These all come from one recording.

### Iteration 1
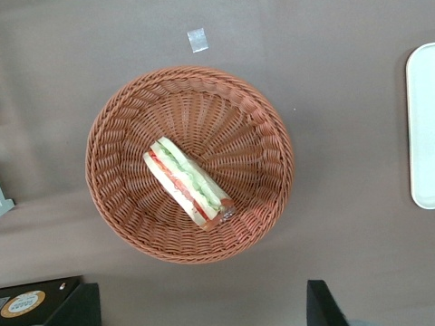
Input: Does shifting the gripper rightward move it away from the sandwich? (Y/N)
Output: Y
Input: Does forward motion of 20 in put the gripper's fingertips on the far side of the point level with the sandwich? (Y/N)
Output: Y
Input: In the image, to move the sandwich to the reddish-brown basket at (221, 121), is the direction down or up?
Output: up

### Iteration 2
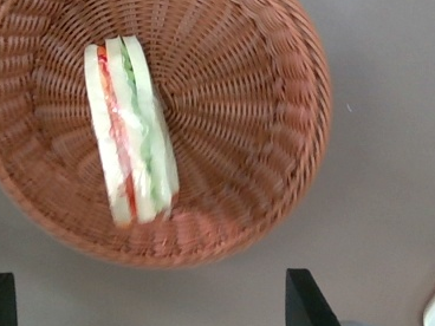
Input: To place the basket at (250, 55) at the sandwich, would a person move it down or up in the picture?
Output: down
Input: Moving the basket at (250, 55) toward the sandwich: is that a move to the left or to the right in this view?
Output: left
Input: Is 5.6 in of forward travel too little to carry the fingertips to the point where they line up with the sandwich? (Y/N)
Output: Y
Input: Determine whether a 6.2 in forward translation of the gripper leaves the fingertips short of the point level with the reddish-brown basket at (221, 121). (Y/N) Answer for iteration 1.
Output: Y
